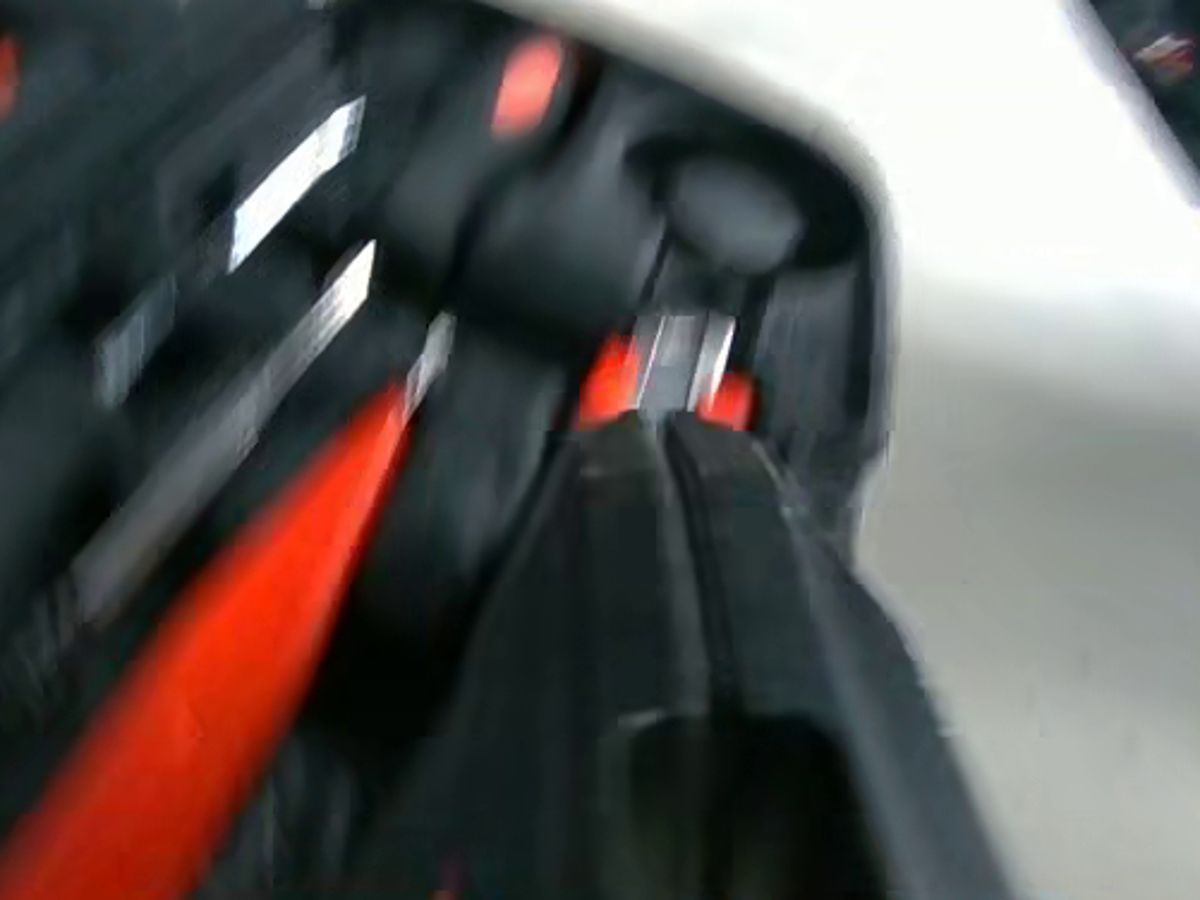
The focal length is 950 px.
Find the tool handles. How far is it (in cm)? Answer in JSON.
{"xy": [171, 731], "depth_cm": 10.6}
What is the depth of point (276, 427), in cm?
14.0
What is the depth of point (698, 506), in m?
0.072
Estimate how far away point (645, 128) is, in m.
0.218
